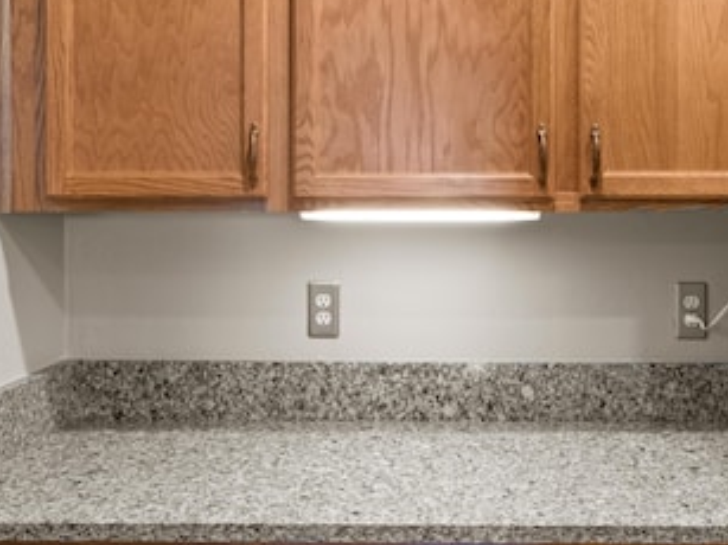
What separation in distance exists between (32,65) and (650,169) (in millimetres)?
1161

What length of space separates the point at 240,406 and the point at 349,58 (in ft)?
2.69

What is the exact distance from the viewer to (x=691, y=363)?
2090 mm

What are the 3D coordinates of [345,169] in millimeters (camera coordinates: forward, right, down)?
(1800, -33, -192)

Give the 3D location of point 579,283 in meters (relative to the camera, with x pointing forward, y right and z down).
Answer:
(2.12, 0.48, 0.02)

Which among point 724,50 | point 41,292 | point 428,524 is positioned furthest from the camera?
point 41,292

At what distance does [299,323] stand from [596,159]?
30.4 inches

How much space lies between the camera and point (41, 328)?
209 cm

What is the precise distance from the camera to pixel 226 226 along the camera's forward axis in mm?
2174

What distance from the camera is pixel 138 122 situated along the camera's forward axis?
1817mm

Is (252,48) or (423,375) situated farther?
(423,375)

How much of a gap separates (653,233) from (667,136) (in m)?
0.39

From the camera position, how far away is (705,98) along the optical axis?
173 centimetres

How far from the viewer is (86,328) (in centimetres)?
221

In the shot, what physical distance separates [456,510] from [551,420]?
0.66 meters

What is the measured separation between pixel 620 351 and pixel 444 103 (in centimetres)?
73

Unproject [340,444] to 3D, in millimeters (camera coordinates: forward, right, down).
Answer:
(1944, -43, 334)

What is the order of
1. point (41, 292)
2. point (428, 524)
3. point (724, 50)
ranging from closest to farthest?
point (428, 524)
point (724, 50)
point (41, 292)

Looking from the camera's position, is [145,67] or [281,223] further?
[281,223]

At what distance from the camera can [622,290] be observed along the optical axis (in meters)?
2.11

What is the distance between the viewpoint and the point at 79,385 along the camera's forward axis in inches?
86.2

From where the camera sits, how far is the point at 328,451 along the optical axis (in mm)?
1888

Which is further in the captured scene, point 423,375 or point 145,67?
point 423,375
